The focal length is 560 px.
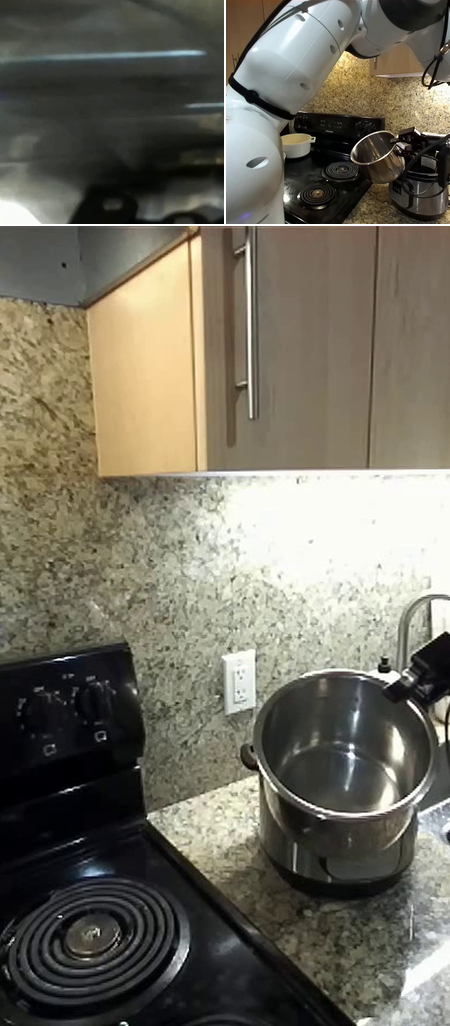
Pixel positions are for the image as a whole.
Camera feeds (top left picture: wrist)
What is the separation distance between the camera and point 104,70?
138 millimetres

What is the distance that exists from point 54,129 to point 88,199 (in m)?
0.019

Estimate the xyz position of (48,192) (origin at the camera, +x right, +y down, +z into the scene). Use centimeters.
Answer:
(-1.5, 2.0, 14.5)

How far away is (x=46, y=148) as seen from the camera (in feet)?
0.467

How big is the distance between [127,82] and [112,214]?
1.30 inches

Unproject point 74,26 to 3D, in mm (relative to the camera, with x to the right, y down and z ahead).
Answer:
(-8, -20, 138)

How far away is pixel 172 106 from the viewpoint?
0.456 feet

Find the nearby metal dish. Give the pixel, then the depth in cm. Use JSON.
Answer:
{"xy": [69, 51], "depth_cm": 13.8}

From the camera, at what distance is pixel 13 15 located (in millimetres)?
139

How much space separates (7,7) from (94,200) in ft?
0.163

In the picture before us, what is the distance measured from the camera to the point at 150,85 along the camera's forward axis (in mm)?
138

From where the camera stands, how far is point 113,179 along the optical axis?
0.468ft

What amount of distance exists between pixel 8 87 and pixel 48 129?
1.4cm

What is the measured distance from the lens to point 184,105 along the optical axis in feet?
0.455

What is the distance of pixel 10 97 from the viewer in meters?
0.140
